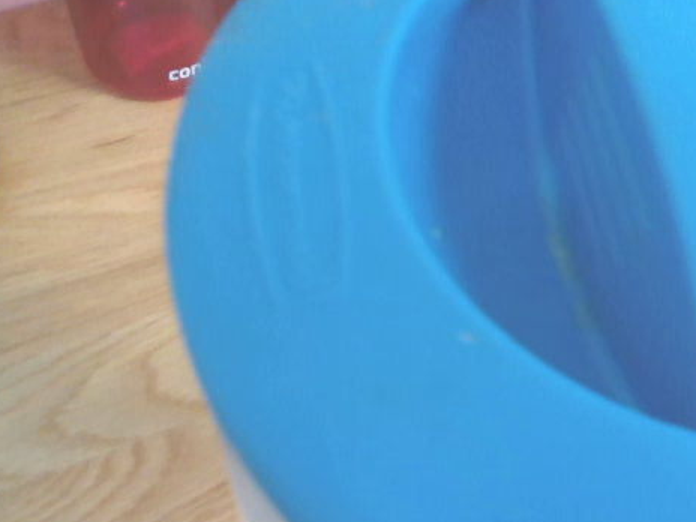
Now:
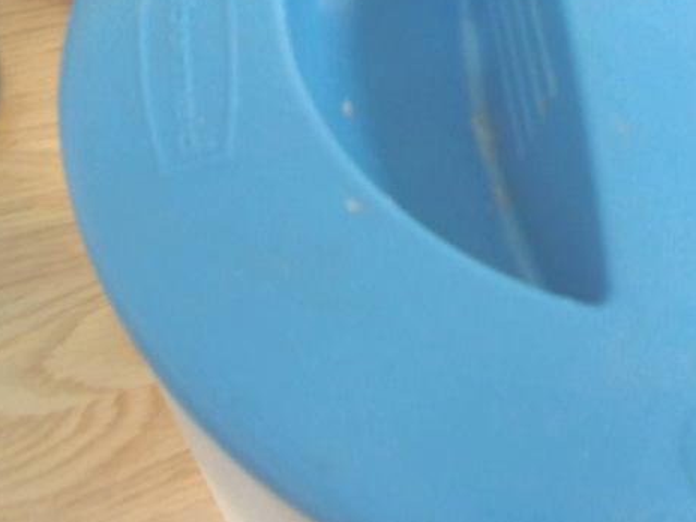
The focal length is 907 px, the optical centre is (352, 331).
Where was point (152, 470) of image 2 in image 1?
[177, 515]
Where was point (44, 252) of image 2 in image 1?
[50, 312]
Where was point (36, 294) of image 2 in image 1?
[46, 353]
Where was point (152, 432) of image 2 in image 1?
[174, 478]
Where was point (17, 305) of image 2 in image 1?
[27, 365]
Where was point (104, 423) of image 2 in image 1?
[124, 474]
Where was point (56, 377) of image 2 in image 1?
[72, 432]
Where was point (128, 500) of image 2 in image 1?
out of view
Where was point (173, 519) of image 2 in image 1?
out of view
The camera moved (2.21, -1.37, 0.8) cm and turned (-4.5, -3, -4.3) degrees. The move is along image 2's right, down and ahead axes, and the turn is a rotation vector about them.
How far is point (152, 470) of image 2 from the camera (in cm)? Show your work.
Match in image 1: (177, 515)
Lens distortion: small
With the camera's turn undone = (177, 515) rotated by (4.5, 3, 4.3) degrees = (217, 429)
Disparity in x = 217 − 152 = 65 px
Pixels from centre = 217 − 352 = -135 px
Depth = (focal length × move right − pixels from centre × move ahead) ÷ disparity = (907 × 2.21 − (-135) × 0.8) ÷ 65 = (2004.47 − (-108)) ÷ 65 = 2112.47 ÷ 65 = 32.5 cm
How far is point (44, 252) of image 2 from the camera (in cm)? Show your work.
Match in image 1: (50, 312)
Lens distortion: small
With the camera's turn undone = (50, 312) rotated by (4.5, 3, 4.3) degrees = (105, 221)
Disparity in x = 105 − 44 = 61 px
Pixels from centre = 105 − 352 = -247 px
Depth = (focal length × move right − pixels from centre × move ahead) ÷ disparity = (907 × 2.21 − (-247) × 0.8) ÷ 61 = (2004.47 − (-197.6)) ÷ 61 = 2202.07 ÷ 61 = 36.1 cm
